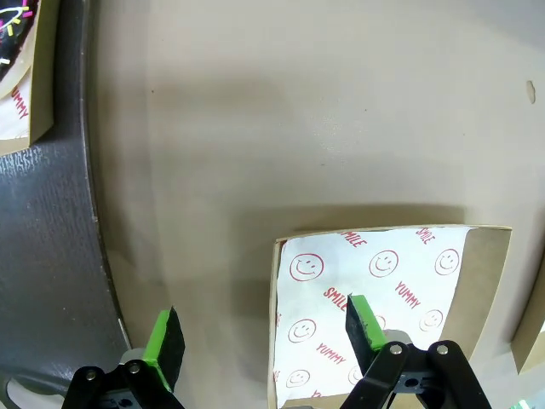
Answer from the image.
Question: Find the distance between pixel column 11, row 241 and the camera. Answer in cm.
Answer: 15.1 cm

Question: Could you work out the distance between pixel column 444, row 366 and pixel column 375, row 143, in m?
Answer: 0.112 m

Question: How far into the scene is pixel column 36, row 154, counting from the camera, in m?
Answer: 0.137 m

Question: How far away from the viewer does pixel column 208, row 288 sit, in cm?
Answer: 16.9 cm

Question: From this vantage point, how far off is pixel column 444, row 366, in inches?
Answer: 3.0 in

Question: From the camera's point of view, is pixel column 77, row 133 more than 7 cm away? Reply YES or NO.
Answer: YES

